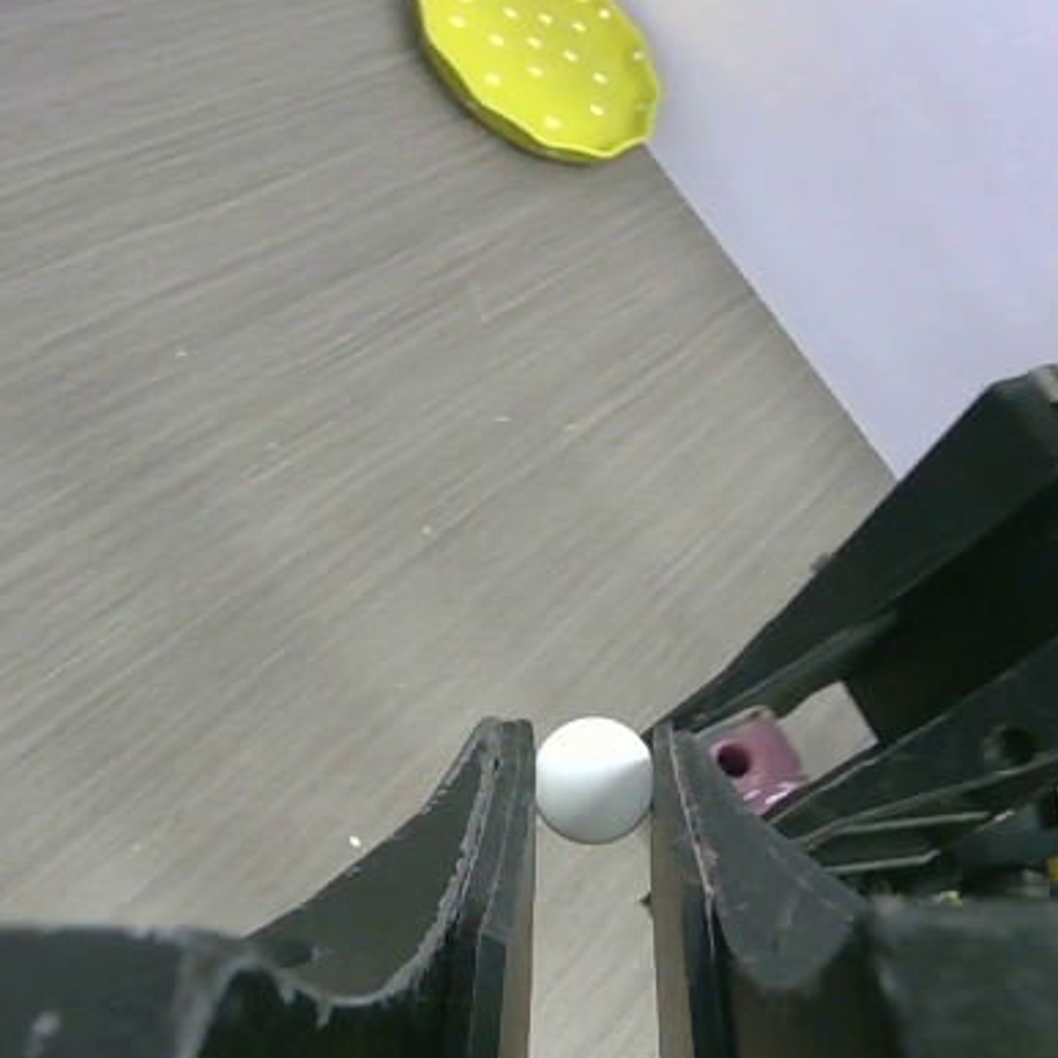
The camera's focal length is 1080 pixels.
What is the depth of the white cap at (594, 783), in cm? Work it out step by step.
Real size: about 1.8 cm
Edge pixels: (594, 717), (594, 843)
Size in the image = 843 - 717 = 126 px
Depth = focal length * real size / size in the image = 1080 * 1.8 / 126 = 15.4 cm
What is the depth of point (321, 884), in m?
0.488
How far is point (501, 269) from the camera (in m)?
0.684
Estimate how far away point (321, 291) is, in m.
0.601
